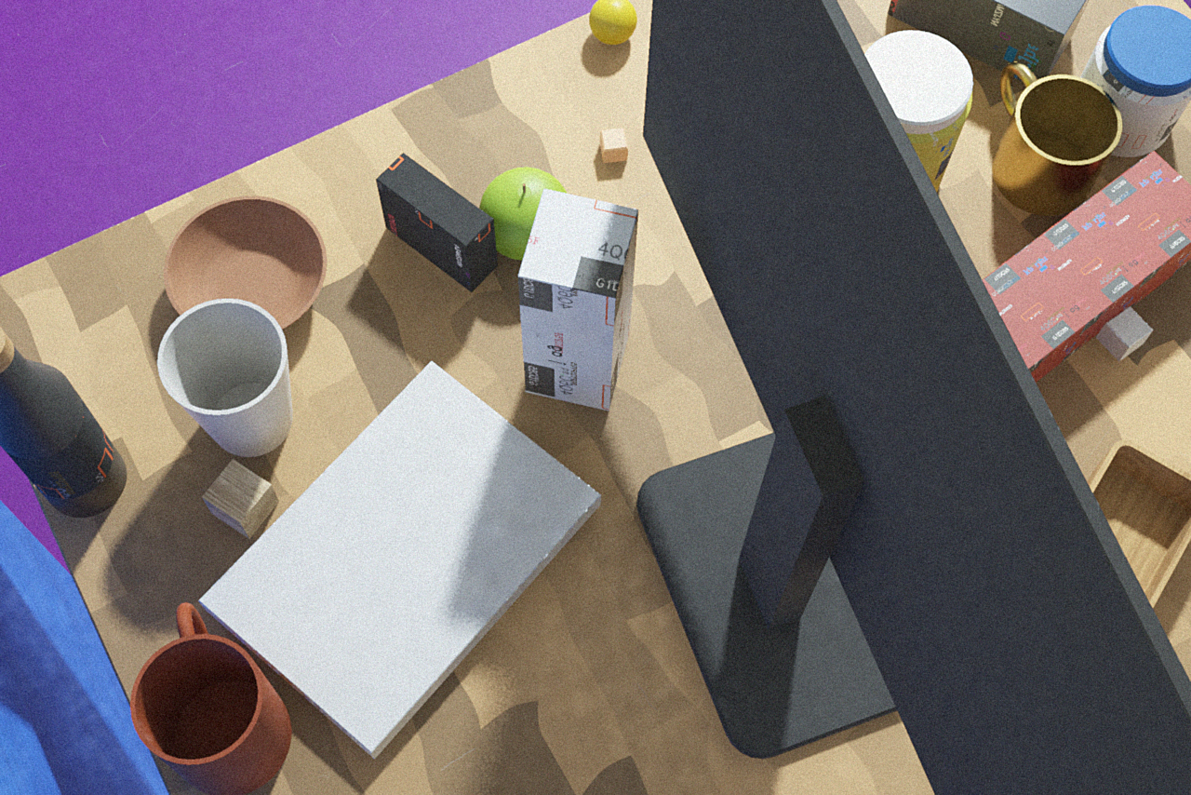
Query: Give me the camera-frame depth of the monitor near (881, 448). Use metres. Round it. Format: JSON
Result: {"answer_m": 0.9}
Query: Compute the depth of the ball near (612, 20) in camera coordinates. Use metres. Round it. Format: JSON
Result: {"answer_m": 1.3}
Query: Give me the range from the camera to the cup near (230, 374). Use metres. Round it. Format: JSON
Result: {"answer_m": 1.2}
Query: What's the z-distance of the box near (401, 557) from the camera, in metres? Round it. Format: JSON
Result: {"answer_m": 1.1}
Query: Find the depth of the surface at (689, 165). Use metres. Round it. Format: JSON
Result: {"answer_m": 1.0}
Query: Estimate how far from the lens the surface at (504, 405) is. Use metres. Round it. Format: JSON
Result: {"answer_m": 1.2}
